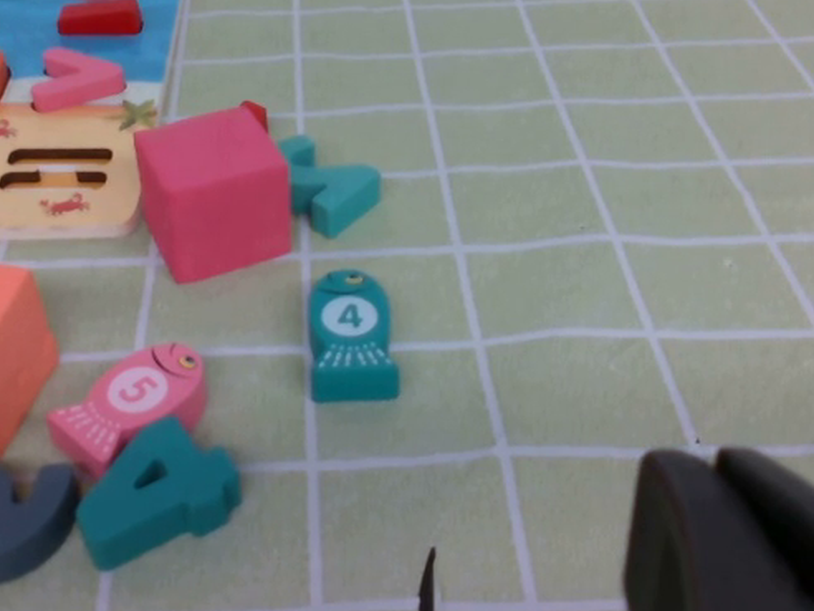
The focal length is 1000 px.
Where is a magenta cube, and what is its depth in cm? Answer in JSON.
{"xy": [214, 169], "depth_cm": 29.0}
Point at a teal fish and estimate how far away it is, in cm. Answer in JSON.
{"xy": [349, 315], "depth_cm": 27.8}
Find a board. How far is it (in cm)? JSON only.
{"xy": [43, 174], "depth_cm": 34.4}
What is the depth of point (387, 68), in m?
0.406
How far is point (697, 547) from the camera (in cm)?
9.0
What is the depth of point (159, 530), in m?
0.233
